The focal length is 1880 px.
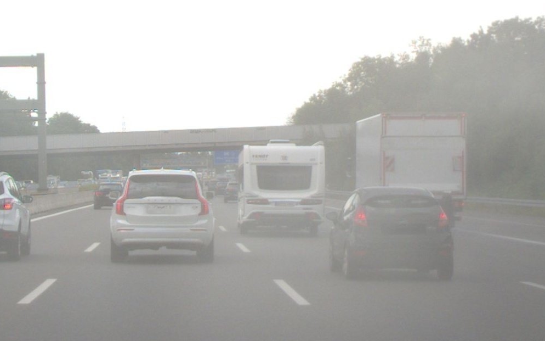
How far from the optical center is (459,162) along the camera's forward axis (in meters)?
54.4

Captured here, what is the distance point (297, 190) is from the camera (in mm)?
50974

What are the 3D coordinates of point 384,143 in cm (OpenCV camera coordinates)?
(321, -79, 5455)

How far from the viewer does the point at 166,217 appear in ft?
109

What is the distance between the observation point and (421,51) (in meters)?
54.5

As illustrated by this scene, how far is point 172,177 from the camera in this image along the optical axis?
33.2 m

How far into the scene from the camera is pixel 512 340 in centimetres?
1820

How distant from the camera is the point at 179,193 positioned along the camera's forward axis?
3320cm

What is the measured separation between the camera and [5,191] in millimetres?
33328

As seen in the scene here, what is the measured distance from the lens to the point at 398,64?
54.5 metres
